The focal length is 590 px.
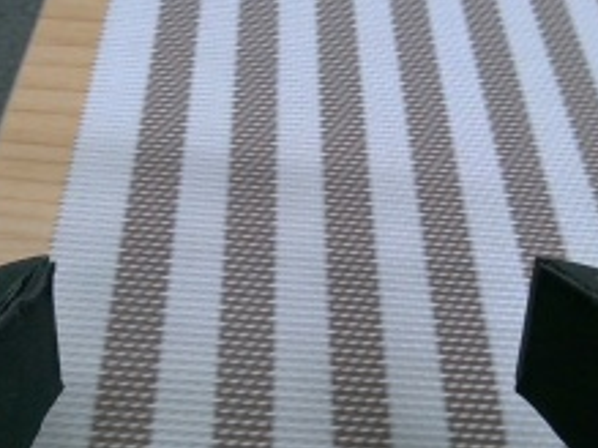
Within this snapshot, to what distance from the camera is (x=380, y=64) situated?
17.0cm

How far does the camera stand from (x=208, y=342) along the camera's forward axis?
11.7 centimetres

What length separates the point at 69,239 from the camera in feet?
0.409

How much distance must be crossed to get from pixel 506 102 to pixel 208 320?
0.103 meters

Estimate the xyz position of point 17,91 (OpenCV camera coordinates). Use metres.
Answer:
(-0.071, -0.034, 0.145)

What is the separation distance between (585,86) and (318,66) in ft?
0.250

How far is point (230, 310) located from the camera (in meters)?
0.122

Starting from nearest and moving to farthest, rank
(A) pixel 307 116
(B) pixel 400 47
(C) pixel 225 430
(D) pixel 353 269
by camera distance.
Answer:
1. (C) pixel 225 430
2. (D) pixel 353 269
3. (A) pixel 307 116
4. (B) pixel 400 47

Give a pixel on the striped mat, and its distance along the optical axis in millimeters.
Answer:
(369,203), 142 millimeters

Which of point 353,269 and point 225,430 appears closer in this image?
point 225,430

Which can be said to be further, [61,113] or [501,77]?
[501,77]

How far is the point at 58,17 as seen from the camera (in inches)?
6.36

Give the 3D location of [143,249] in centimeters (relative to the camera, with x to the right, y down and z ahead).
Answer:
(-3.4, 0.6, 12.6)

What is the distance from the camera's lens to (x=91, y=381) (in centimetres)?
10.9

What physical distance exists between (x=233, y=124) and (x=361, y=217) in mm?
40

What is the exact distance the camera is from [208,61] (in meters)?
0.160

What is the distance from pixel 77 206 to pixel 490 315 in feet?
0.307

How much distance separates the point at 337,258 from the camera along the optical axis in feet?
0.435
